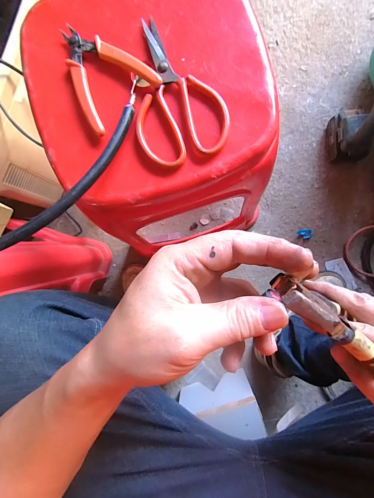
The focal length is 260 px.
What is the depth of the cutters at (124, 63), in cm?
27.4
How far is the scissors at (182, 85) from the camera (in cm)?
27.3
